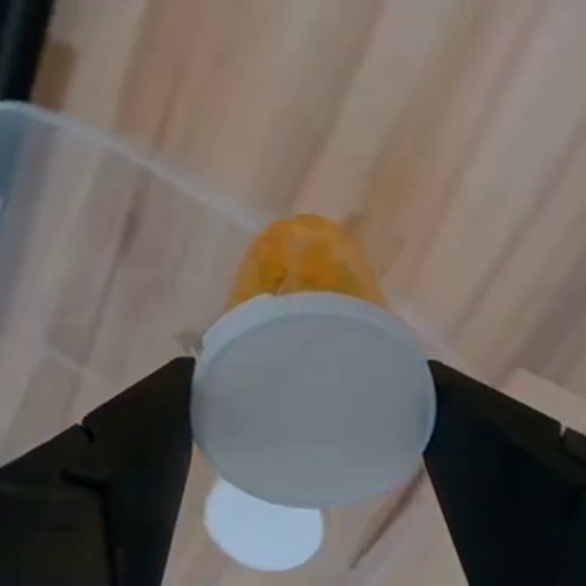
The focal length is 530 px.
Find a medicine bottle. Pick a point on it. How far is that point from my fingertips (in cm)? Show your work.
Where the fingertips would meet: pixel (313, 391), depth ≈ 11.0 cm
Medicine bottle: pixel (313, 352), depth ≈ 8.9 cm
Ahead = object depth - fingertip depth = 8.9 - 11.0 = -2.1 cm
Right of the fingertips ≈ -0.2 cm
Down from the fingertips ≈ -1.0 cm
Total distance = √(ahead² + right² + down²) = √((-2.1)² + (-0.2)² + (-1.0)²) = 2.3 cm
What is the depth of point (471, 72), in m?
0.20
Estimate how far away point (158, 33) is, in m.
0.22
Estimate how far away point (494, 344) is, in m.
0.23
